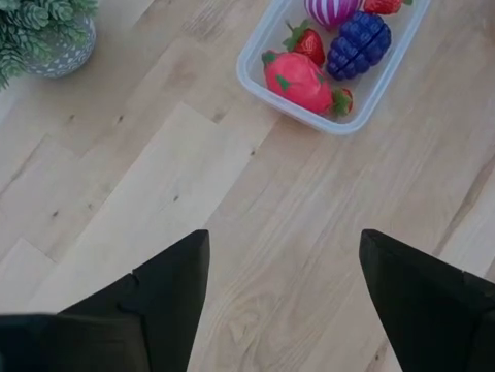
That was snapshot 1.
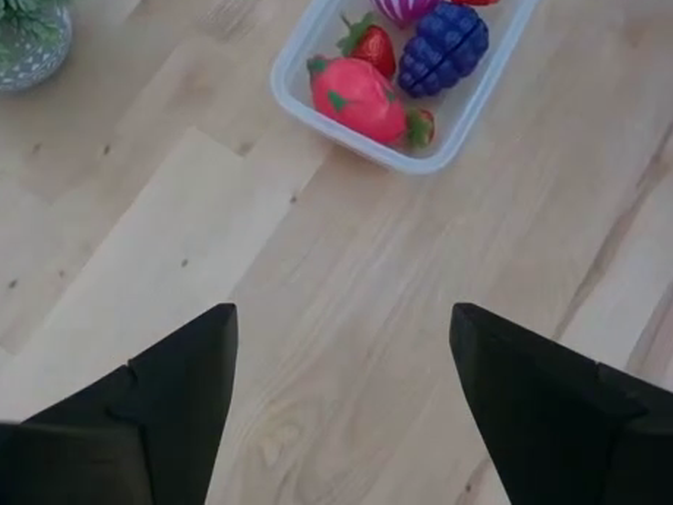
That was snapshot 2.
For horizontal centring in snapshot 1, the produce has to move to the left.
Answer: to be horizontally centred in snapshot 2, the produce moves left.
